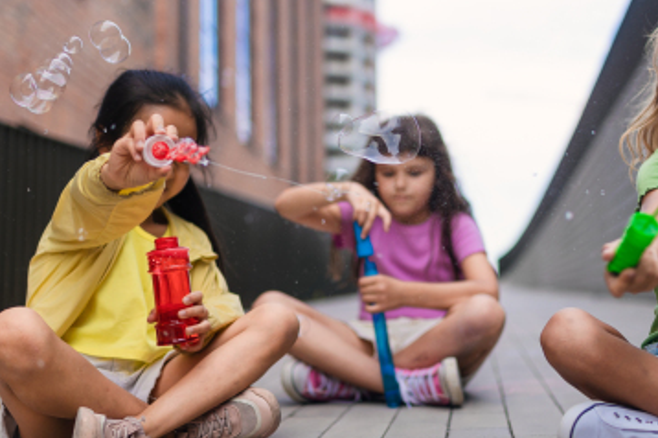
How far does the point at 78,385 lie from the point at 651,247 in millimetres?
1184

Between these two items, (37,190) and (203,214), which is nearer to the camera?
(203,214)

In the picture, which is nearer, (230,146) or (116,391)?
(116,391)

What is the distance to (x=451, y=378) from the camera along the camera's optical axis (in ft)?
8.29

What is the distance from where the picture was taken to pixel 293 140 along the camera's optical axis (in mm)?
9297

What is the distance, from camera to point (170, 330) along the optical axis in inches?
74.4

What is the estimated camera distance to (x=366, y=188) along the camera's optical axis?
2.75m

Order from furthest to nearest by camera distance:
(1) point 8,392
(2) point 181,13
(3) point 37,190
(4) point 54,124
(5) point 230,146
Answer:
(2) point 181,13 → (5) point 230,146 → (4) point 54,124 → (3) point 37,190 → (1) point 8,392

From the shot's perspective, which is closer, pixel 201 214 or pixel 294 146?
pixel 201 214

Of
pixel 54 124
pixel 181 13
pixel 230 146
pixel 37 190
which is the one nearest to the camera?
pixel 37 190

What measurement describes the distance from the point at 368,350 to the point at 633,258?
5.15 ft

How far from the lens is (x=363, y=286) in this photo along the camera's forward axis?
2468mm

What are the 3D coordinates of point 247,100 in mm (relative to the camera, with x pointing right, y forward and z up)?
(-1218, 12748, 1788)

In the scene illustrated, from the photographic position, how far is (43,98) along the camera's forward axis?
7.48 ft

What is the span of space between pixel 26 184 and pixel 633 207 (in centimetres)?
274

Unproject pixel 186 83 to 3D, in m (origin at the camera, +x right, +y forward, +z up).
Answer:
(-0.38, 2.29, 0.36)

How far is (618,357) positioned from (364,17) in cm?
833

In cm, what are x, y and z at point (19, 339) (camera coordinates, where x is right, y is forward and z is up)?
(-61, 174, -24)

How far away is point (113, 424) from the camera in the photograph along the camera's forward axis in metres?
1.78

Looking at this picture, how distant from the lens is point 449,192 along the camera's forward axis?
2697 mm

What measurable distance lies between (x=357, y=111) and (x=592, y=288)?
3.83m

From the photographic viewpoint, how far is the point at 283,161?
1317 centimetres

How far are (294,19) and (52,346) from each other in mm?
15997
